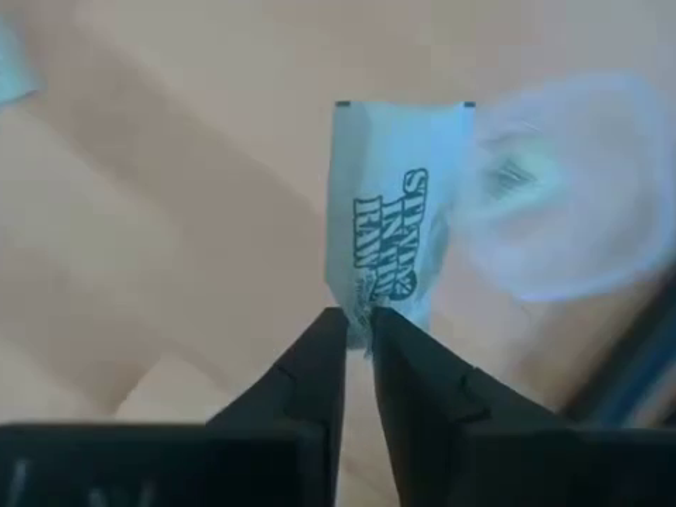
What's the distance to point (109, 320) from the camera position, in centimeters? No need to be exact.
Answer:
21 cm
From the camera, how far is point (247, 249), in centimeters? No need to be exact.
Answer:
21 cm
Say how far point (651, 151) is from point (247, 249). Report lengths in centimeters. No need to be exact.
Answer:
21 cm
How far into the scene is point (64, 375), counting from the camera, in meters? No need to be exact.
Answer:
0.21 m
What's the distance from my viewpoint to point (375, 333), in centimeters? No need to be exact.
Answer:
10 cm
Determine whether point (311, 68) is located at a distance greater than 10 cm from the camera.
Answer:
Yep
